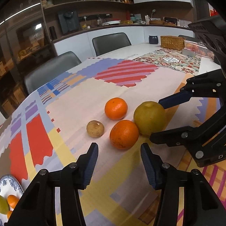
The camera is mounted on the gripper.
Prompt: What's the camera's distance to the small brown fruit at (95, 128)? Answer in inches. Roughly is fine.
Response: about 6 in

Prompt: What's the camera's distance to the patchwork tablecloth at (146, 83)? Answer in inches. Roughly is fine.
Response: about 10 in

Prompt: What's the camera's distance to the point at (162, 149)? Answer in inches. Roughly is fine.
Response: about 5 in

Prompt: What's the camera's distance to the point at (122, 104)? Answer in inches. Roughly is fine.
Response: about 7 in

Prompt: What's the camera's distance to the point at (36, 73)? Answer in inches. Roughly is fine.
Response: about 18 in

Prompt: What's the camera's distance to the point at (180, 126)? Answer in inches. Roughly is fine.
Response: about 6 in

